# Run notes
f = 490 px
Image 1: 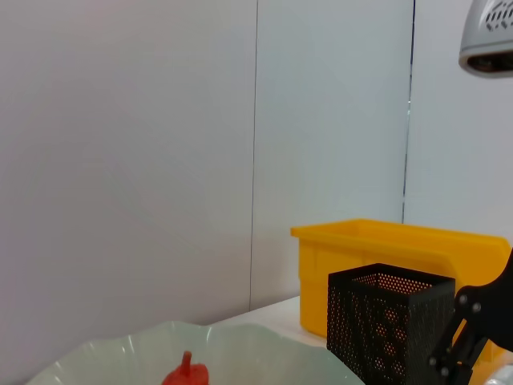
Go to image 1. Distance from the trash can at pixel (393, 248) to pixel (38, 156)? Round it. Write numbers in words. thirty-four centimetres
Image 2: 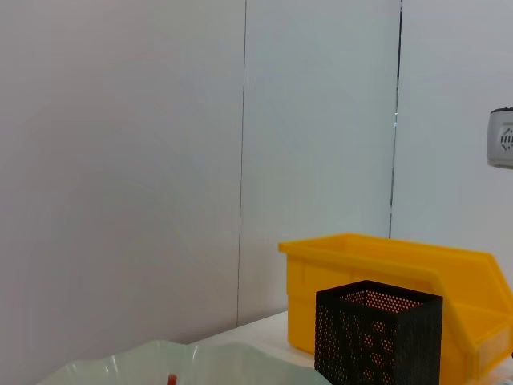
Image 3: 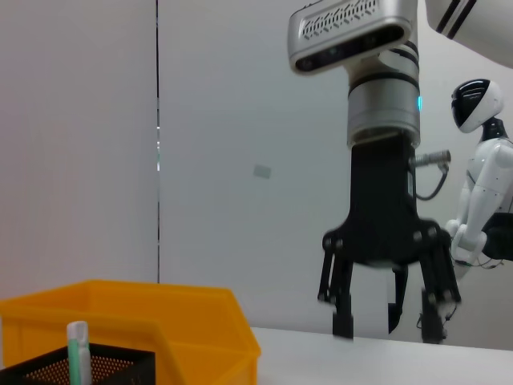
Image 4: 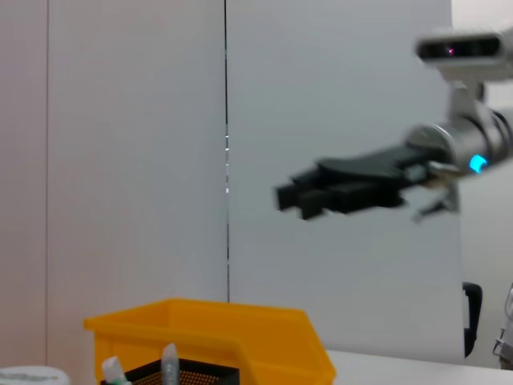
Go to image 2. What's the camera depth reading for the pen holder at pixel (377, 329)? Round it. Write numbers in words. thirty-five centimetres
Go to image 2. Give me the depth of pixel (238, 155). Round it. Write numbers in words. sixty-four centimetres
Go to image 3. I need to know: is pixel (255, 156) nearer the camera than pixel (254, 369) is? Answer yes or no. no
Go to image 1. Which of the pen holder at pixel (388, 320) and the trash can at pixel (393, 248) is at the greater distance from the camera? the trash can
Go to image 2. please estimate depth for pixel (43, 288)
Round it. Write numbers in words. forty-seven centimetres
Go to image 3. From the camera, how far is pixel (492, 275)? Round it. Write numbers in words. two hundred thirty-one centimetres
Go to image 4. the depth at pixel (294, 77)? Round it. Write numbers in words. eighty-nine centimetres
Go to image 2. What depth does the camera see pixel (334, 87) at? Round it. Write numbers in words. seventy-eight centimetres
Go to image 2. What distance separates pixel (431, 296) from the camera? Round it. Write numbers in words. thirty-nine centimetres
